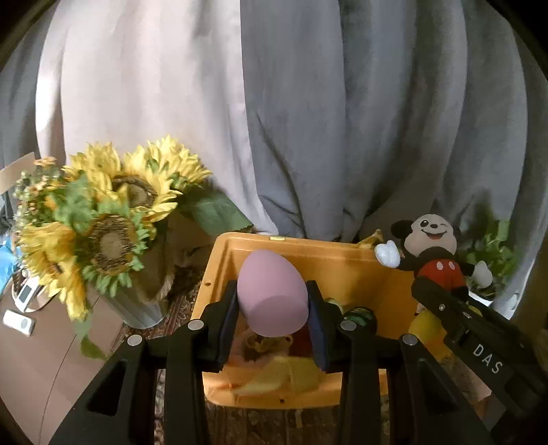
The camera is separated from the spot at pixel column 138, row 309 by 23.7 cm.
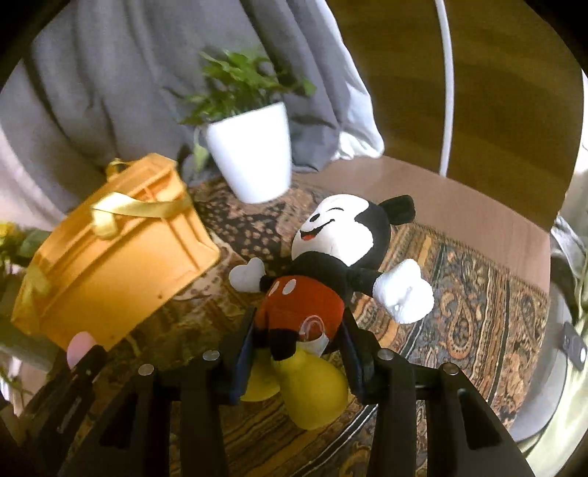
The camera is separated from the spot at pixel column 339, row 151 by 44.2 cm.
